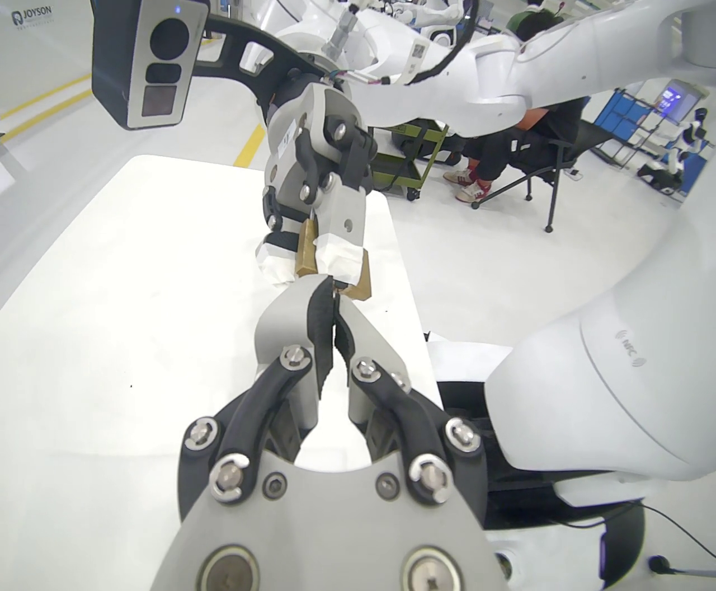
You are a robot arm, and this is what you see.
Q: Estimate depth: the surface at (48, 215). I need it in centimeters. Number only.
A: 119.7
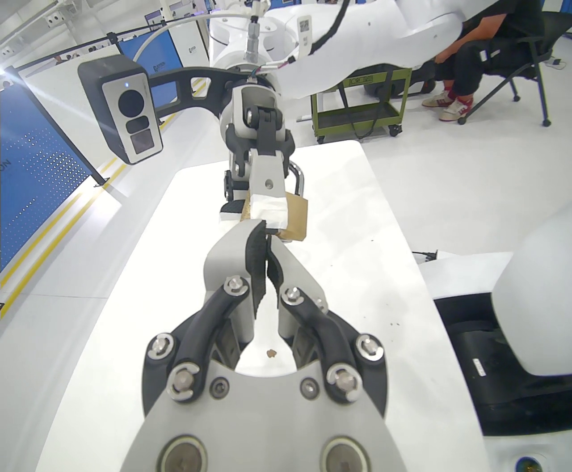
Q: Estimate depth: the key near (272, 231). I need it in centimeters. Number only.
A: 13.0
